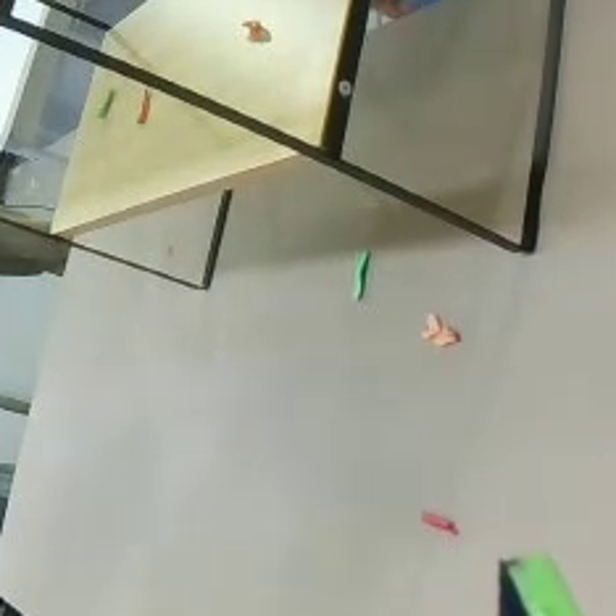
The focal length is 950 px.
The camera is 394 mm above the table.
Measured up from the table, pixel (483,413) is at 0 mm.
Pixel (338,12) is 162 mm above the table.
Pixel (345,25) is 161 mm above the table.
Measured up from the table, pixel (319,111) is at 161 mm.
